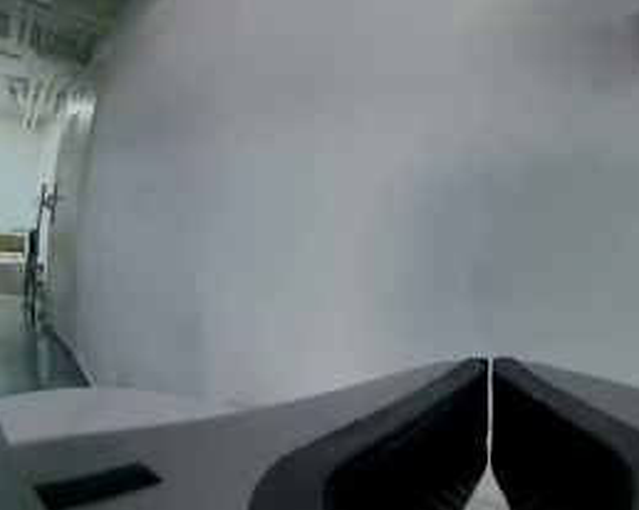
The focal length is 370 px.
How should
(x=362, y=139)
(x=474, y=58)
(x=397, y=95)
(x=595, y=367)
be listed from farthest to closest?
(x=362, y=139) → (x=397, y=95) → (x=474, y=58) → (x=595, y=367)

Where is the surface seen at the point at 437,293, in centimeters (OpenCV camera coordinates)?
(14.6, 5.3, 47.5)

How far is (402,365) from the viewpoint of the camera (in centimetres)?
52.2

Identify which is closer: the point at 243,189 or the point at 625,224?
the point at 625,224

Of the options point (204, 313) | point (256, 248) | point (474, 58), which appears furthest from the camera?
point (204, 313)

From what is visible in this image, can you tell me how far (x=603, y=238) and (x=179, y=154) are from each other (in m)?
1.151

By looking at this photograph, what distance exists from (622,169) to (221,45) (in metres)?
1.090

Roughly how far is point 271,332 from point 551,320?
1.736ft

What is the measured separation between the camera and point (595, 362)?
321 millimetres

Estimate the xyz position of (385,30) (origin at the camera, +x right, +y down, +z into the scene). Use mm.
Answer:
(83, -366, 556)

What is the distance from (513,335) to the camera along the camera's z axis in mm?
394

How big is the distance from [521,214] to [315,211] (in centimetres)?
36.5

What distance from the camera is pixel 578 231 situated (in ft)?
1.088

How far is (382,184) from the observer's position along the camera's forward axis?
548 millimetres

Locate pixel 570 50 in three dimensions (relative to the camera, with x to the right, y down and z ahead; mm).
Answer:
(274, -239, 323)

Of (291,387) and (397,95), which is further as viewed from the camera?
(291,387)

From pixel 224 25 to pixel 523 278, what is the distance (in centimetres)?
110.1

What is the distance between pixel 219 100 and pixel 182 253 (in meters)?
0.413

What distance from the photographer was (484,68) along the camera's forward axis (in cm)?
41.6

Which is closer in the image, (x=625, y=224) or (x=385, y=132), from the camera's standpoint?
(x=625, y=224)

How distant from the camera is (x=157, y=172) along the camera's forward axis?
4.341 ft

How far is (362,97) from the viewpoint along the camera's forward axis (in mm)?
586

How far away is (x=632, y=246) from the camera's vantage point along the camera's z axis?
28.7cm
